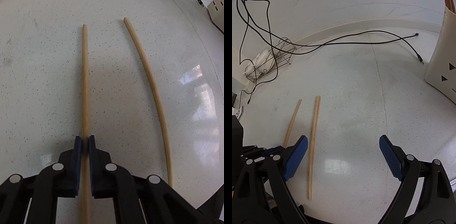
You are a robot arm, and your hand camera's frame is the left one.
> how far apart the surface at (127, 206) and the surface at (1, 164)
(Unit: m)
0.144 meters.
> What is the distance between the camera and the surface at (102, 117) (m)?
0.136 meters.
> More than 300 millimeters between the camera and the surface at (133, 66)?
Nope.
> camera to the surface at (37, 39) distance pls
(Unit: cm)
13.1 centimeters.
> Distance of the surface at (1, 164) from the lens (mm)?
109 millimeters.
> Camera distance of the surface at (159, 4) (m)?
0.176 meters.
